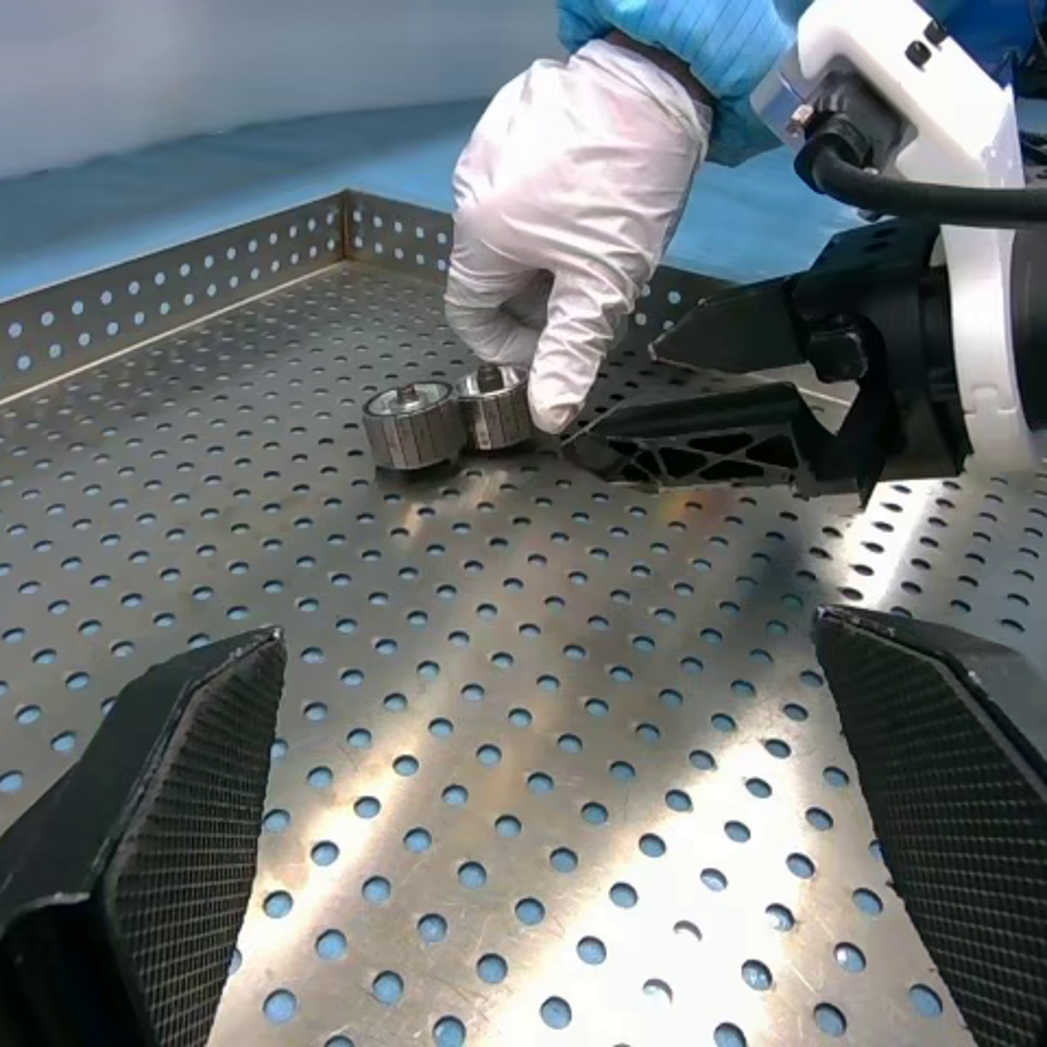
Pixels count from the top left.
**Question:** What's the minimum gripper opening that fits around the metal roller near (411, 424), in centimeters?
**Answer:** 3 cm.

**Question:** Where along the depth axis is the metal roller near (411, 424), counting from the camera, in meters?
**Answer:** 0.30 m.

